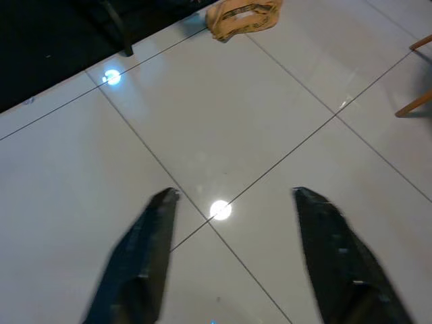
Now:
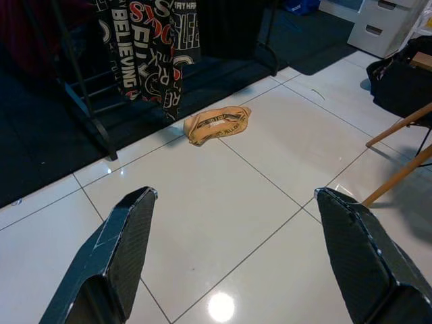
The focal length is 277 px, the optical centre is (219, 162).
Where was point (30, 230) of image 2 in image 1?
[51, 131]
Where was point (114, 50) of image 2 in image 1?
out of view
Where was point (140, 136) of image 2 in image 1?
[156, 28]
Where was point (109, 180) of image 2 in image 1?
[127, 79]
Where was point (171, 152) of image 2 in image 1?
[193, 48]
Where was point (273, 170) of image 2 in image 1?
[307, 73]
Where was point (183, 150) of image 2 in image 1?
[207, 47]
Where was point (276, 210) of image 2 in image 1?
[309, 117]
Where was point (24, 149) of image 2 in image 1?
[23, 39]
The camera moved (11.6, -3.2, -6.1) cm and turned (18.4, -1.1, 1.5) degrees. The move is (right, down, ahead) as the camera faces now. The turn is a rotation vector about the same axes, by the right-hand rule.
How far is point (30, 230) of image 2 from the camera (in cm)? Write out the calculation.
Same point in image 1: (51, 131)
Lens distortion: small
Corrected for the turn = (51, 131) rotated by (-18.4, 1.1, -1.5) degrees = (56, 225)
Shift in x = 56 - 30 = 26 px
Pixels from centre = 56 - 219 = -163 px
Depth = (focal length * move right - pixels from centre * move ahead) / shift = (277 * 11.6 - (-163) * (-6.1)) / 26 = (3213.2 - 994.3) / 26 = 2218.9 / 26 = 85.3 cm
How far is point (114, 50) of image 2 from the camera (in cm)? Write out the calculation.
Same point in image 1: out of view, so can't triangulate
Depth by eye: about 98.6 cm
